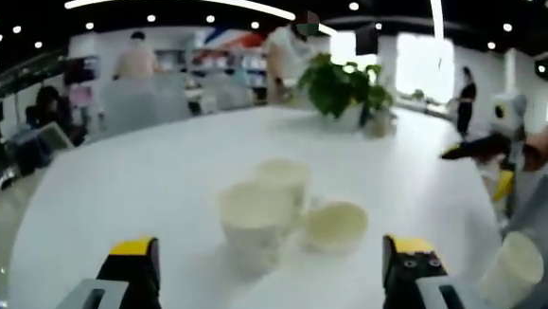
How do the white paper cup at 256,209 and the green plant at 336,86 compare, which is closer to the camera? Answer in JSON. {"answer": "white paper cup"}
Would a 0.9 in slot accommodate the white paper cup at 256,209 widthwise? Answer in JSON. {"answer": false}
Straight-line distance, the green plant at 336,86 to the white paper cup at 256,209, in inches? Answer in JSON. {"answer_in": 23.7}
